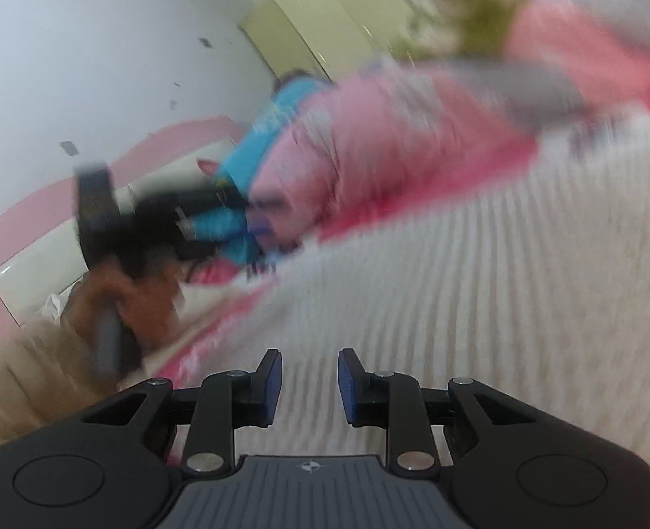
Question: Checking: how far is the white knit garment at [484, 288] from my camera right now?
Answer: 0.234 m

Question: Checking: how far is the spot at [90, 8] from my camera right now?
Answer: 1.107 m

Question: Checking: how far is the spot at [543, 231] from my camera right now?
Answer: 0.254 m

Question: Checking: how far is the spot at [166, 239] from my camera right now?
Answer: 0.286 m

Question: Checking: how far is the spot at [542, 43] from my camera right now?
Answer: 0.379 m

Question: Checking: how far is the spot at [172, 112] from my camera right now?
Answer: 1.457 m

